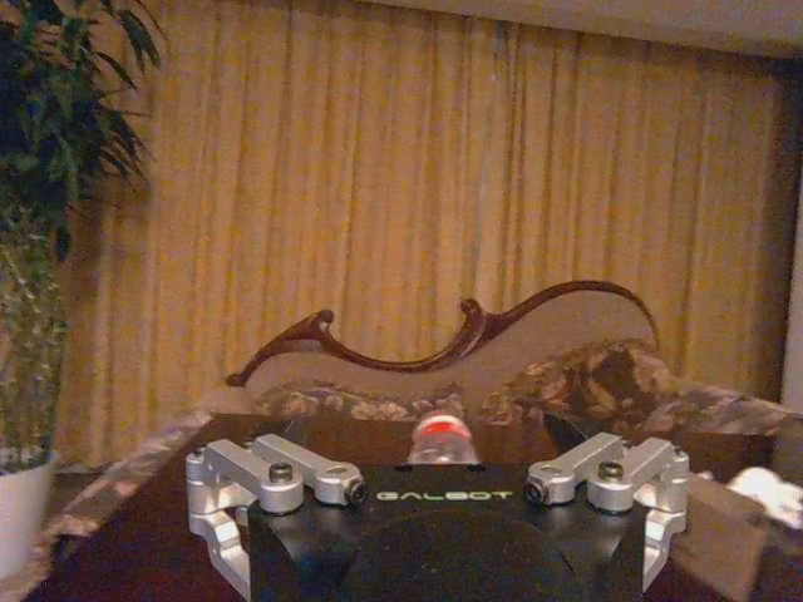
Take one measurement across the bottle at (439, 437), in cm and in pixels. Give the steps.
Physical size ≈ 6.0 cm
Endpoints: (412, 437), (472, 437)
Apparent size = 472 - 412 = 60 px
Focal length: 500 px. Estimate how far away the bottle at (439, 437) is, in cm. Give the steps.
Depth = focal length × physical size / apparent size = 500 × 6.0 / 60 = 50.0 cm
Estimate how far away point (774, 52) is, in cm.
246.4
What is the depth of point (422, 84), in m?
2.383
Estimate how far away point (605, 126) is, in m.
2.528
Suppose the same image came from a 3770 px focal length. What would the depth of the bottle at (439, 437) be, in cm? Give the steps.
Depth = focal length × physical size / apparent size = 3770 × 6.0 / 60 = 377.0 cm
